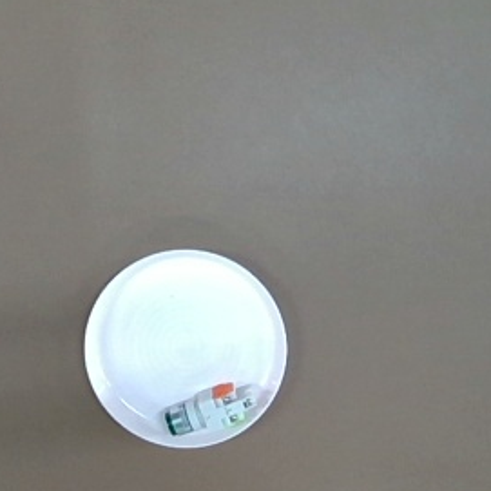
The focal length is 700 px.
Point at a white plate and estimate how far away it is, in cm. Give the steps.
Position in the image: (183, 323)
Edge pixels: (86, 348), (285, 348)
Apparent size = 285 - 86 = 199 px
True size ≈ 18.3 cm
Distance from the camera = focal length · true size / apparent size = 700 · 18.3 / 199 = 64.4 cm
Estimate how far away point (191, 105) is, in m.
0.627
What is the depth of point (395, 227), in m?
0.637
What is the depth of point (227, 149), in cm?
63.1
